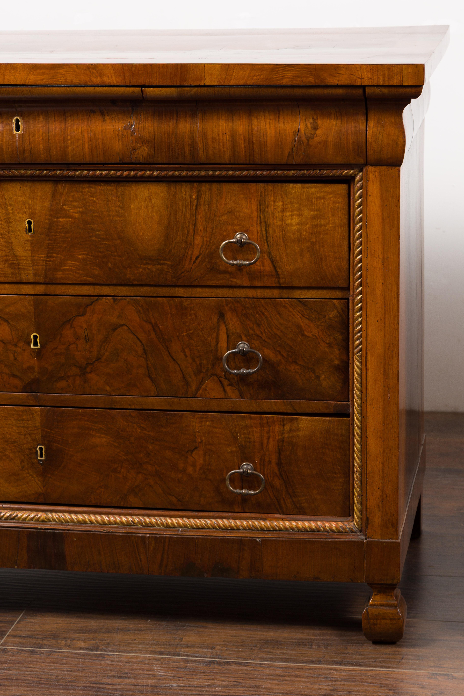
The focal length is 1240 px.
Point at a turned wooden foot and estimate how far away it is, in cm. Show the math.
Location: (385, 614)
Edge pixels: (381, 642), (387, 585)
Size in pixels = √((387 − 381)² + (642 − 585)²) = 57 px
Physical size ≈ 10.0 cm
Depth = focal length × physical size ÷ size in pixels = 1240 × 10.0 ÷ 57 = 217.5 cm
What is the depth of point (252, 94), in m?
2.019
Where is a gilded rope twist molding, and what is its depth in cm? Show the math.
Location: (358, 342)
Edge pixels: (358, 529), (361, 172)
Size in pixels = √((361 − 358)² + (529 − 172)²) = 357 px
Physical size ≈ 59.8 cm
Depth = focal length × physical size ÷ size in pixels = 1240 × 59.8 ÷ 357 = 207.7 cm
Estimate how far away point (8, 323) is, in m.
2.171
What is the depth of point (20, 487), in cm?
220.6
